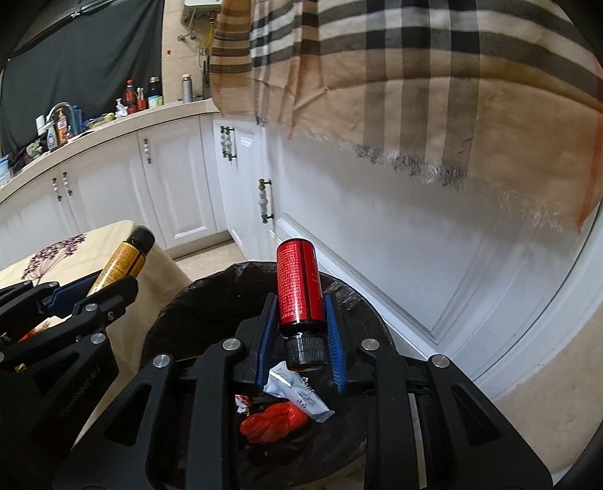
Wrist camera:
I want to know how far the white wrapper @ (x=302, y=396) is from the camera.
Roughly 24.1cm
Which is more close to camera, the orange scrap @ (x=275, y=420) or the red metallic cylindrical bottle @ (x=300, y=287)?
The red metallic cylindrical bottle
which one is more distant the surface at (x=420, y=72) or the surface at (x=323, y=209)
The surface at (x=323, y=209)
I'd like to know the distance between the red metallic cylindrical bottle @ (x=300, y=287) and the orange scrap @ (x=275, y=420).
Roughly 22.5cm
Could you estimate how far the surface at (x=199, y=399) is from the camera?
Roughly 5.0cm
